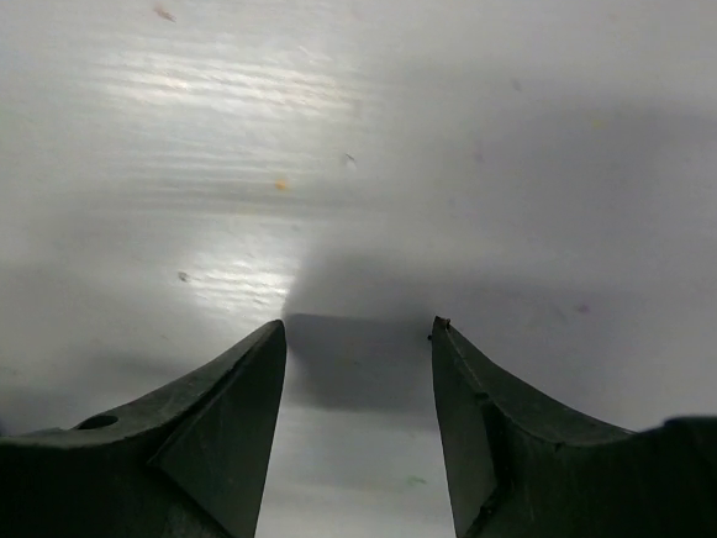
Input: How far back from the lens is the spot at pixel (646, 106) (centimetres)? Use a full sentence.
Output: From the viewpoint of this photo, the spot at pixel (646, 106) is 12.7 cm away.
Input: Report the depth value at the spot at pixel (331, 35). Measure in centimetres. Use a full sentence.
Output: The spot at pixel (331, 35) is at a depth of 13.1 cm.
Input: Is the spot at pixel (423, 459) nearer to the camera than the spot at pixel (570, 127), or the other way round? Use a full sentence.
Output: Measured from the camera, the closer of the spot at pixel (570, 127) and the spot at pixel (423, 459) is the spot at pixel (570, 127).
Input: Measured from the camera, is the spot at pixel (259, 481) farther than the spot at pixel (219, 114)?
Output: no
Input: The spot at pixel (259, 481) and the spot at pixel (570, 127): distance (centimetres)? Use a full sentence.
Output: The spot at pixel (259, 481) and the spot at pixel (570, 127) sit about 12.3 cm from each other.
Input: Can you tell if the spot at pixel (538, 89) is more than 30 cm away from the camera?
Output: no
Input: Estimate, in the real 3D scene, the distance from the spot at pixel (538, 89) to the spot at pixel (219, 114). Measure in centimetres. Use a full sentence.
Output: The estimated distance from the spot at pixel (219, 114) to the spot at pixel (538, 89) is 8.9 cm.
